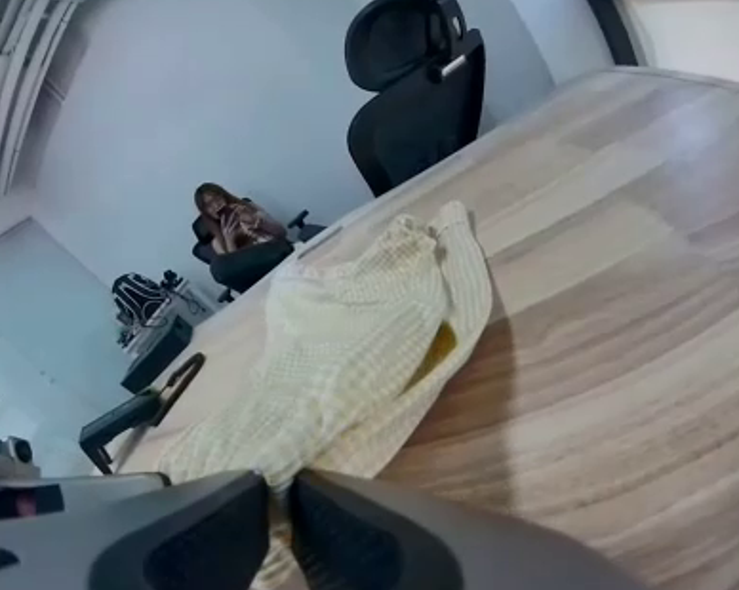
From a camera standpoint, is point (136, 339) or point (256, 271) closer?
point (256, 271)

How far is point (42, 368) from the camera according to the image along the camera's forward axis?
46.76 inches

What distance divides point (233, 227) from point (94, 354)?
1.722 m

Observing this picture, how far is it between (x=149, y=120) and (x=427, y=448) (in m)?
2.317

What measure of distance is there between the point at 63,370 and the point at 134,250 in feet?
3.836

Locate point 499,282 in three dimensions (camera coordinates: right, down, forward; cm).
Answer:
(10.6, -1.1, 23.8)

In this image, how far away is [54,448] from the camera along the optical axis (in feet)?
3.428

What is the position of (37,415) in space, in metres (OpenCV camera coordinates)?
(-2.272, 0.824, 1.025)

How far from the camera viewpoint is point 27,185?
1.413 metres

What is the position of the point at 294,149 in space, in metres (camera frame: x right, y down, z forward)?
(-0.419, -0.910, 1.660)

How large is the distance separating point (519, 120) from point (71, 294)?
298.2cm

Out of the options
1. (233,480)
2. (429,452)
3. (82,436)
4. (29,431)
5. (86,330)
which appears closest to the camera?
(233,480)

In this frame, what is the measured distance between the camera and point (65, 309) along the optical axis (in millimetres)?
1513

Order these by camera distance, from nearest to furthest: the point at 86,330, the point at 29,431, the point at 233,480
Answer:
the point at 233,480 < the point at 29,431 < the point at 86,330

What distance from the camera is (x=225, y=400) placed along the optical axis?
336mm

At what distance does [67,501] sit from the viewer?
0.069 m

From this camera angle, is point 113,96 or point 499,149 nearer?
point 499,149

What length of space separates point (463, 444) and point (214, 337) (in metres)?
0.564

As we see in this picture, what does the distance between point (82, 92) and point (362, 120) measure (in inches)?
95.46

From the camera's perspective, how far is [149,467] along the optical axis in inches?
12.15

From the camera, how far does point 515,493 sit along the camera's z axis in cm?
12.5

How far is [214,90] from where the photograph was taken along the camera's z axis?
1.412m

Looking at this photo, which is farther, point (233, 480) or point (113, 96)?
point (113, 96)
